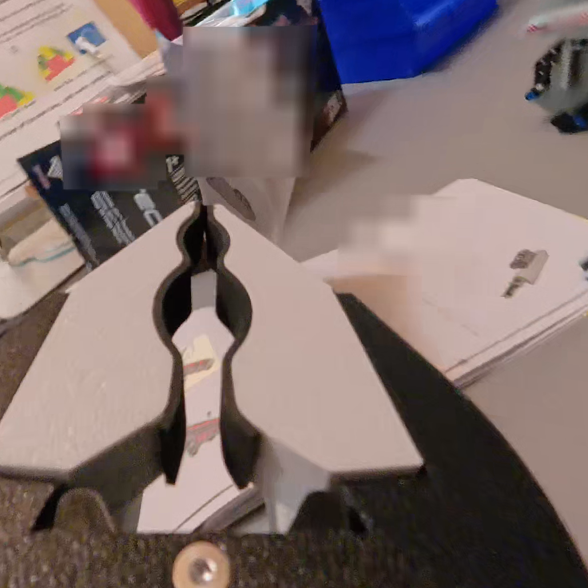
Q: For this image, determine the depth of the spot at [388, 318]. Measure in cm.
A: Close to 27.1 centimeters.
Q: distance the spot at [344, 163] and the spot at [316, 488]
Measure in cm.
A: Straight line: 38.0 centimeters.
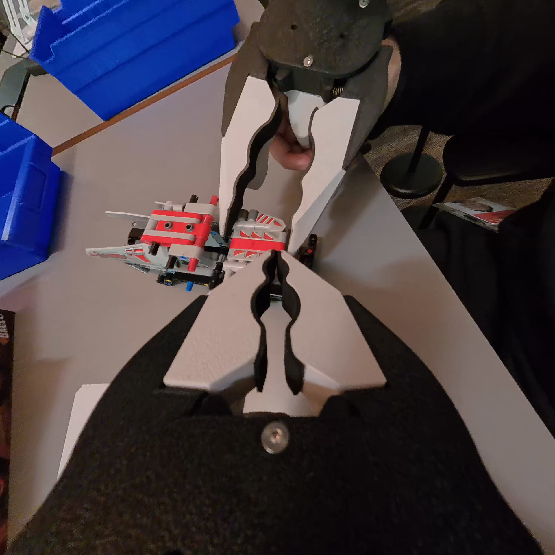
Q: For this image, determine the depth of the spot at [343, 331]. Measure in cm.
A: Close to 8.1 centimeters.
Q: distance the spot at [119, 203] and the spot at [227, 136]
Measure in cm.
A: Straight line: 25.6 centimeters.
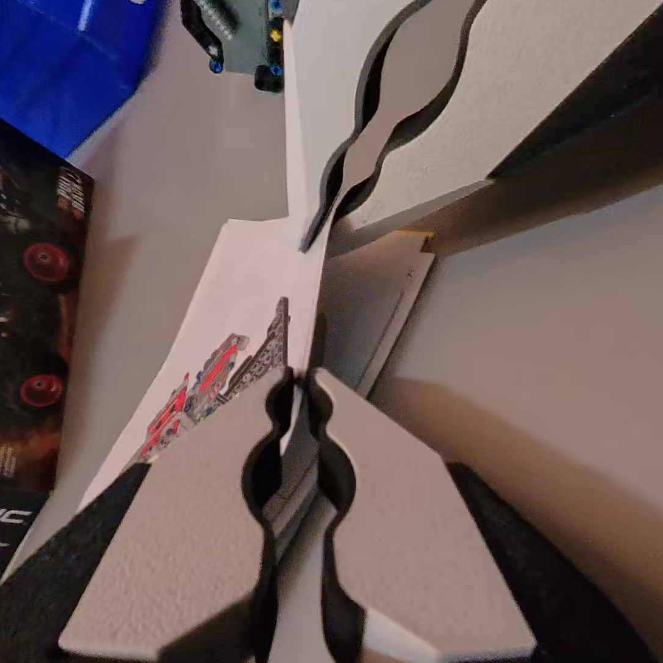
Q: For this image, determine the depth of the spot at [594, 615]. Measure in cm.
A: Close to 6.5 centimeters.
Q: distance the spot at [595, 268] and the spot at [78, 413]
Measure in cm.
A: Straight line: 28.7 centimeters.
